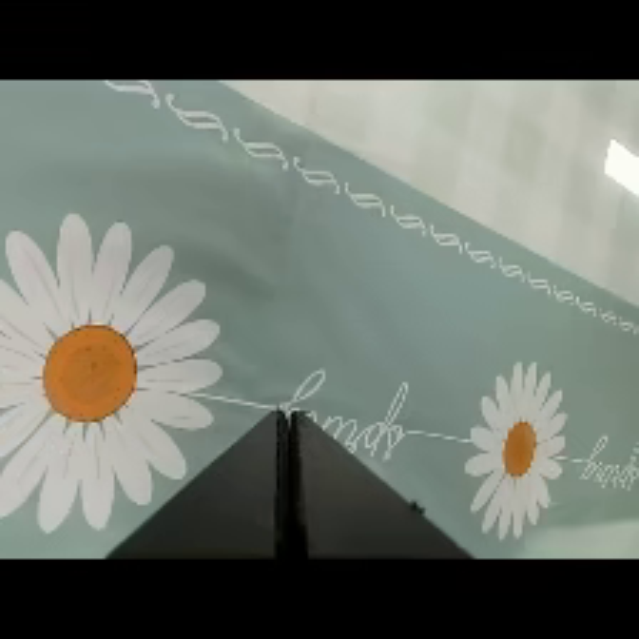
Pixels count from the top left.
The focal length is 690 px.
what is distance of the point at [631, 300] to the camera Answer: about 0.557 m
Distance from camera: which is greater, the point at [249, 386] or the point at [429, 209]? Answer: the point at [429, 209]
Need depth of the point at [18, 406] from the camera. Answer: about 0.249 m
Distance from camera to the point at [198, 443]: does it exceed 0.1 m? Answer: yes
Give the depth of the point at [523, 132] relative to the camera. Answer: about 0.441 m
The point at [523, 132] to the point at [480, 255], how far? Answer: about 0.089 m
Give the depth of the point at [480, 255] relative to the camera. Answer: about 0.422 m
